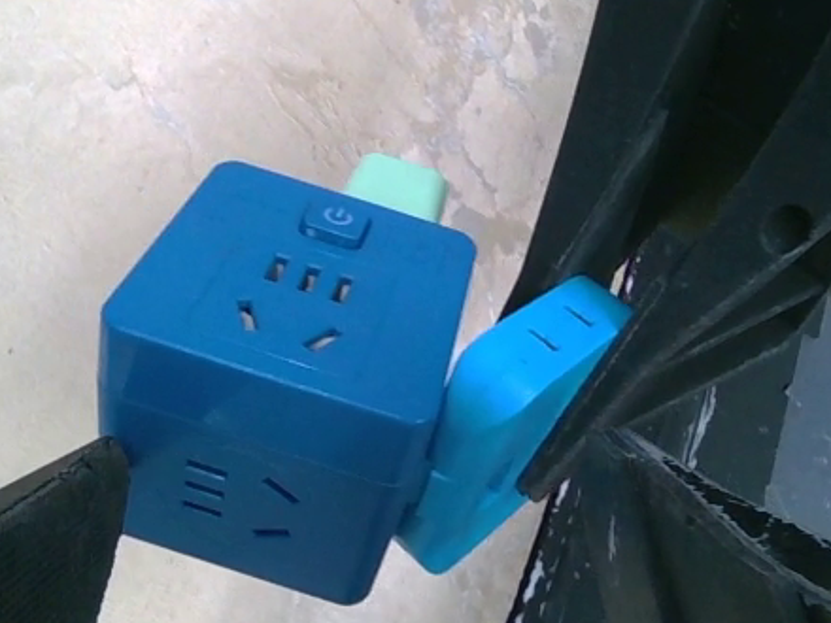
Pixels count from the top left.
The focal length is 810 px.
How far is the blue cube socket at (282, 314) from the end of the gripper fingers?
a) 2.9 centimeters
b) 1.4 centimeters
a) 2.9 centimeters
